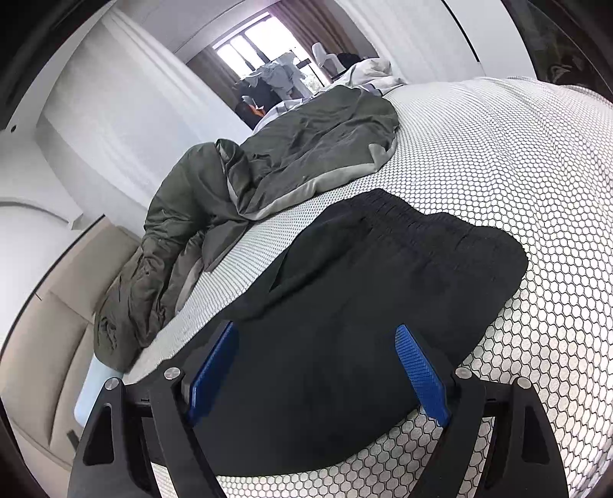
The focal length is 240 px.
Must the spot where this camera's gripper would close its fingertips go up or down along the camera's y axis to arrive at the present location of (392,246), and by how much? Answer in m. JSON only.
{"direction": "up", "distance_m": 0.051}

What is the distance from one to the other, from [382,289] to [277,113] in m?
1.105

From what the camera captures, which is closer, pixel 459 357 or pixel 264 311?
pixel 459 357

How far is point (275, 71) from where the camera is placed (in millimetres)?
2537

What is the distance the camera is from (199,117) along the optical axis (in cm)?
131.1

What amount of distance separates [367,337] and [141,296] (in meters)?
0.818

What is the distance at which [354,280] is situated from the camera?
0.227 m

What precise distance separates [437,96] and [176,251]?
3.274 ft

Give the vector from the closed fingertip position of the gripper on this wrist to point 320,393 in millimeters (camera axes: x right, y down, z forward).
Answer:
(3, 72, 43)

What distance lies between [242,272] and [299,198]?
218 mm

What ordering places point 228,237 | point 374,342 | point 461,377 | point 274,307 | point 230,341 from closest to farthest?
point 461,377, point 230,341, point 374,342, point 274,307, point 228,237

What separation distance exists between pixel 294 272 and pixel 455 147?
1.057ft

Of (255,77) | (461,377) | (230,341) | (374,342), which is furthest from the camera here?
(255,77)

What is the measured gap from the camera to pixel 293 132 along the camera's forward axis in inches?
28.94

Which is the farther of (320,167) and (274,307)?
(320,167)

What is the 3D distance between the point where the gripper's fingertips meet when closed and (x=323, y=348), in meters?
0.083

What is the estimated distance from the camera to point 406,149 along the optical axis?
40.4 centimetres

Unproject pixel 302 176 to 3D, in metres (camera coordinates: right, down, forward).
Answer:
(-0.031, -0.199, 0.534)

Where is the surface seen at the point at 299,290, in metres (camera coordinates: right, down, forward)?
(-0.020, 0.035, 0.279)

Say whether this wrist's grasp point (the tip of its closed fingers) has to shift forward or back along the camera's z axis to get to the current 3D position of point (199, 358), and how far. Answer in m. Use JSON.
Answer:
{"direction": "back", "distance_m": 0.051}

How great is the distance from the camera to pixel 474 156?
262 millimetres

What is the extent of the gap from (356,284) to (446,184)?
0.625 ft

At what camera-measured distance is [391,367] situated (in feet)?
0.495

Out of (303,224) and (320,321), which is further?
(303,224)

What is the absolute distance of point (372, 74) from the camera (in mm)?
930

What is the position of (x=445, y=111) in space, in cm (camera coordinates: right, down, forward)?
(29.8, -34.4, 40.2)

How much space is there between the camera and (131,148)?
1281mm
